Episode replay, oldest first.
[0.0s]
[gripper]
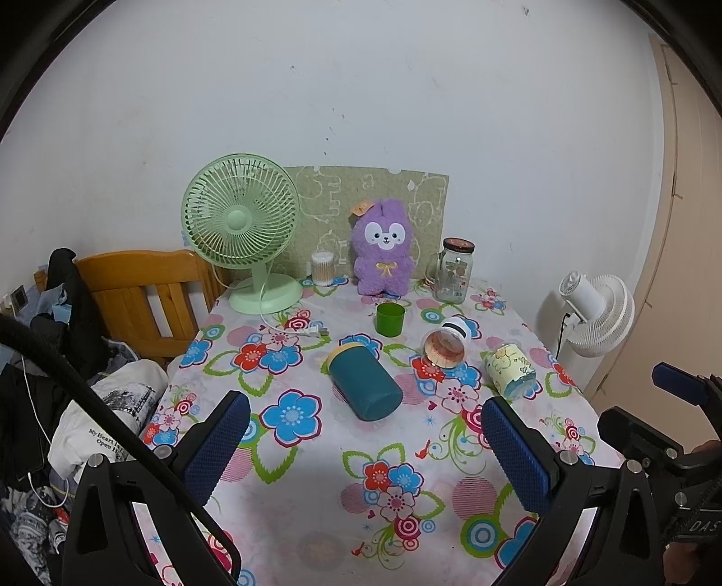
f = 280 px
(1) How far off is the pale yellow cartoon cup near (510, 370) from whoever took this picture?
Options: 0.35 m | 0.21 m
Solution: 0.35 m
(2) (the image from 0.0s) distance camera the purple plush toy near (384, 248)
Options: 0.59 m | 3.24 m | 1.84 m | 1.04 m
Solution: 0.59 m
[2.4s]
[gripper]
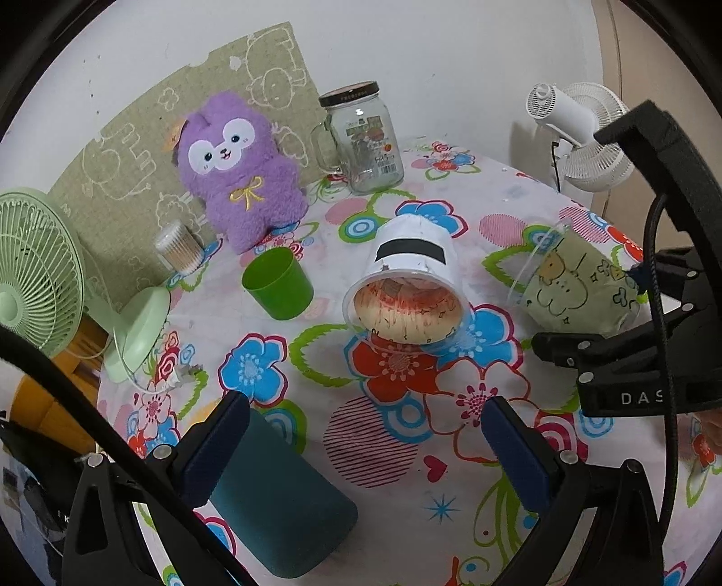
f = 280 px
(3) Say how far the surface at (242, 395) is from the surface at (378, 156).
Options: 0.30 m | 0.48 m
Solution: 0.30 m
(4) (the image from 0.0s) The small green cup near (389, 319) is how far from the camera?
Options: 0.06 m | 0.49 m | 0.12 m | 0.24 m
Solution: 0.49 m
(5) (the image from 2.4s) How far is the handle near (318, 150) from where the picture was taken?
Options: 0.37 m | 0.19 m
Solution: 0.37 m
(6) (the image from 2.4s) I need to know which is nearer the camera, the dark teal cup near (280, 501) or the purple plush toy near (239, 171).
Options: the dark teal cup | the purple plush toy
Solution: the dark teal cup
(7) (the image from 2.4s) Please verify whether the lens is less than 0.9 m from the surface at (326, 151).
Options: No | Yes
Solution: Yes
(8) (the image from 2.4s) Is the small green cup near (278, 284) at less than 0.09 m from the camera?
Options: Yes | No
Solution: No
